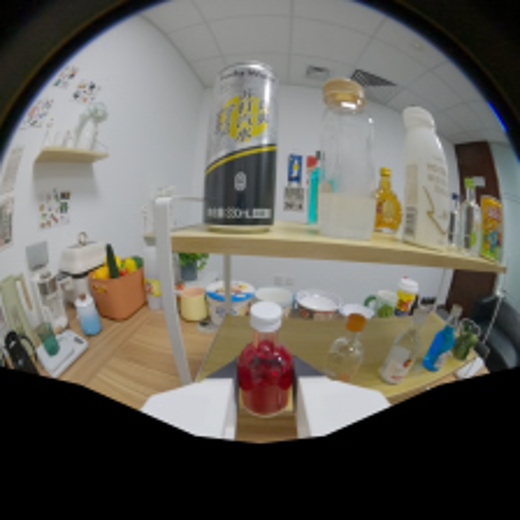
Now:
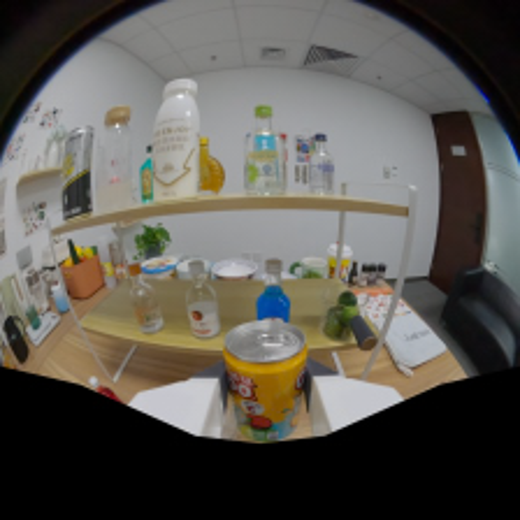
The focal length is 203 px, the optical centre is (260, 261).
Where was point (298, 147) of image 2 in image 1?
hidden
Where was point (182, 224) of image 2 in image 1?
hidden
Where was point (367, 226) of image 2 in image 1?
hidden
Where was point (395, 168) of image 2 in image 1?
hidden
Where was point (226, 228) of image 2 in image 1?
hidden
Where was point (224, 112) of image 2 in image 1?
hidden
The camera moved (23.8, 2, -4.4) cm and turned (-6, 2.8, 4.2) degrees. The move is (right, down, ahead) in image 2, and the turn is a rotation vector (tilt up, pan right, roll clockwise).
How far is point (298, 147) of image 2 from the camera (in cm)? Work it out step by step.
Match in image 1: hidden, so can't triangulate
Depth ≈ 174.5 cm
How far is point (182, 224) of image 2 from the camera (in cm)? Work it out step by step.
Match in image 1: hidden, so can't triangulate
Depth ≈ 199.2 cm
